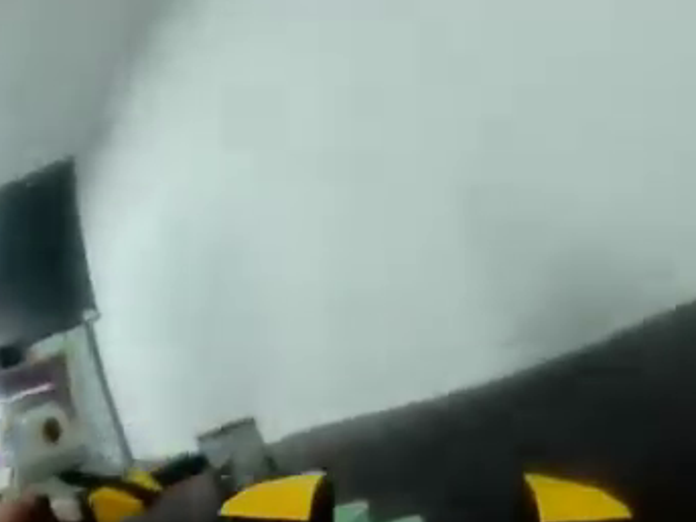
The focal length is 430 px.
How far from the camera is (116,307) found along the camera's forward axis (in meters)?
2.008

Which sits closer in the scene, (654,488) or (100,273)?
(654,488)

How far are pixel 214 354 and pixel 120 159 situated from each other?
3.642 feet

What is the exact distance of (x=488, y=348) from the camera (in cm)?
68.1

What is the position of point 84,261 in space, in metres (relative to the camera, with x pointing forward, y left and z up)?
(0.800, 0.575, 0.008)

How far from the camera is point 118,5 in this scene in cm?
127.4

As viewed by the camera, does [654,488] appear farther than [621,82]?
No

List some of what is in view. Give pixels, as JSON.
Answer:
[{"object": "dark screen", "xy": [1, 271]}]

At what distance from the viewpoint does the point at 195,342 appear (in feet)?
4.547

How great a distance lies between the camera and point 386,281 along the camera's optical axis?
2.660ft

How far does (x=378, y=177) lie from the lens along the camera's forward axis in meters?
0.799

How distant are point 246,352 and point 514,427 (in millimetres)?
930

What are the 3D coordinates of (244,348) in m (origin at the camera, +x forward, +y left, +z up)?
(1.175, 0.298, -0.242)

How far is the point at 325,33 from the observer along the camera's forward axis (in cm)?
85.9

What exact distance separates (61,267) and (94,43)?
1.169 m

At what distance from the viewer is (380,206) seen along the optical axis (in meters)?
0.804

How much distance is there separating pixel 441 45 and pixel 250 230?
65.0 centimetres

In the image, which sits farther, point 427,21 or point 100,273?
point 100,273
